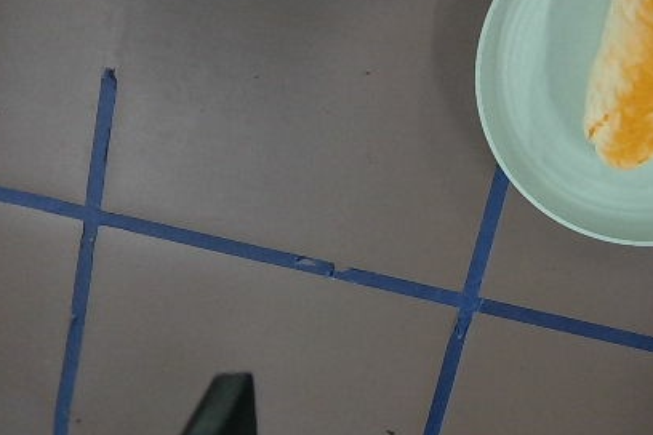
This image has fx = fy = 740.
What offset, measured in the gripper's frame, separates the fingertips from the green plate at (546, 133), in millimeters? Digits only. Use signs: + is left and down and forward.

-61, -23, +279

